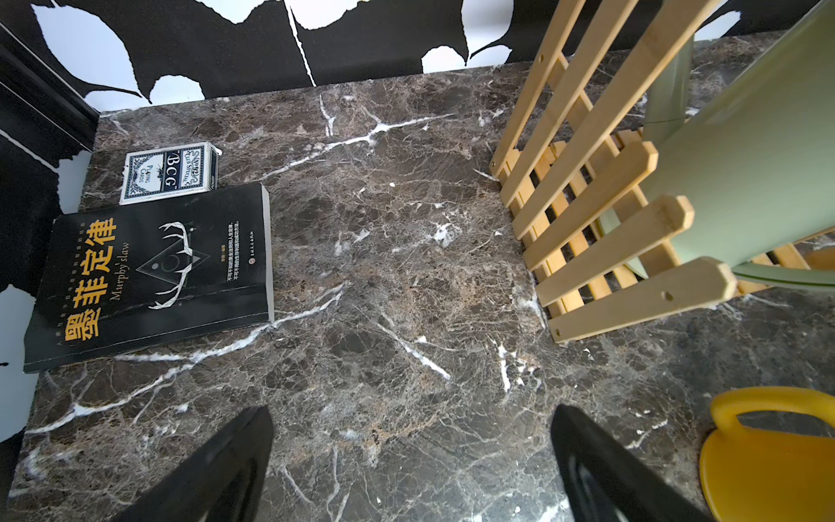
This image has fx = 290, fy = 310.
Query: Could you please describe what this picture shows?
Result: A dark marbled surface holds a black book, a small card box, a slatted wooden rack with pale green items in it, and a yellow object with a handle, with two dark gripper fingers at the bottom edge.
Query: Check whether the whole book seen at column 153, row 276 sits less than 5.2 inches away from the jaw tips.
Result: no
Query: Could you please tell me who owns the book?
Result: I can't tell who owns the book from the photo.
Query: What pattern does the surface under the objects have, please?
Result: It has a marbled pattern with white veins.
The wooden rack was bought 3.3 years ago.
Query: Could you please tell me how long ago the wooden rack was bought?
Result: The wooden rack was bought 3.3 years ago.
